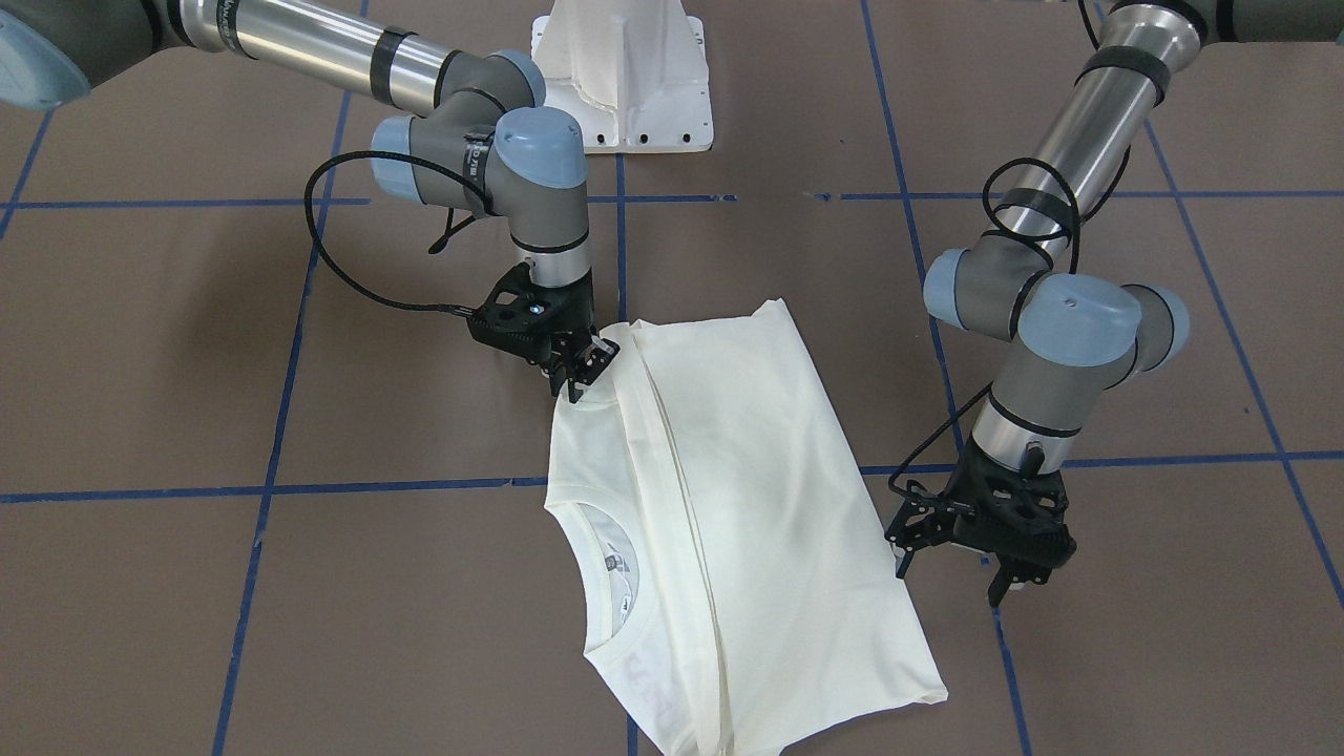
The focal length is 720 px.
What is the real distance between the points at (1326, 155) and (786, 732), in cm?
117.2
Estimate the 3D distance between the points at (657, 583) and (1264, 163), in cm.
109.3
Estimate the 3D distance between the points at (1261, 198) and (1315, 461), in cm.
41.3
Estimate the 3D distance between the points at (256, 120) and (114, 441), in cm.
48.4
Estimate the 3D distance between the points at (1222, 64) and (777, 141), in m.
0.765
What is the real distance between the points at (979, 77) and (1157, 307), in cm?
67.6
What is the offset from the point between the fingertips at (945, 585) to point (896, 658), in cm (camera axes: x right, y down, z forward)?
-3.7, 8.7, 3.9
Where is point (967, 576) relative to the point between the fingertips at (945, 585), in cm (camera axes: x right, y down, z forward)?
5.9, 1.6, 9.1
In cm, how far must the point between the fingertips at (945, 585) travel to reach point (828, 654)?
13.6
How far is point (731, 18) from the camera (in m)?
1.149
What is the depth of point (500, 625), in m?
0.759
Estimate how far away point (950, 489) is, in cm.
65.1
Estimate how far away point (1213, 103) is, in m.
1.129
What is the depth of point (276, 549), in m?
0.782
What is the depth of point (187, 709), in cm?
71.6
